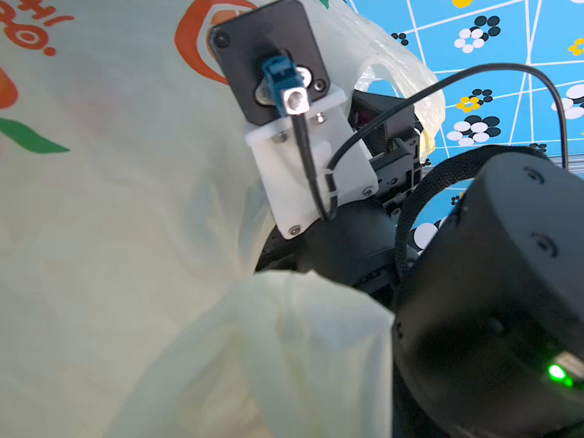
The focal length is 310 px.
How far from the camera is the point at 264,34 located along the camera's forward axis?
106 millimetres

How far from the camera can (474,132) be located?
2.328ft

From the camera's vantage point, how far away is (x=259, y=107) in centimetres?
11.9

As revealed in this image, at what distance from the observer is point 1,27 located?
19.2 cm

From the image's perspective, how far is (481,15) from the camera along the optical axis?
0.441 m

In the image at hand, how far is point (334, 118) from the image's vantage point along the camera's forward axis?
124mm

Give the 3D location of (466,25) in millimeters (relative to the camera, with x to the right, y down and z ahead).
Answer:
(305, -317, 468)

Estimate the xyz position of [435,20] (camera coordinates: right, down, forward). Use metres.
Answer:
(0.251, -0.326, 0.478)

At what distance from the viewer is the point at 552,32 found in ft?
1.399

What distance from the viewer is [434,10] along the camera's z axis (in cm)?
46.2

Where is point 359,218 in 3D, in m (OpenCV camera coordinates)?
(0.035, -0.001, 0.153)

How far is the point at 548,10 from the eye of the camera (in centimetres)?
39.7
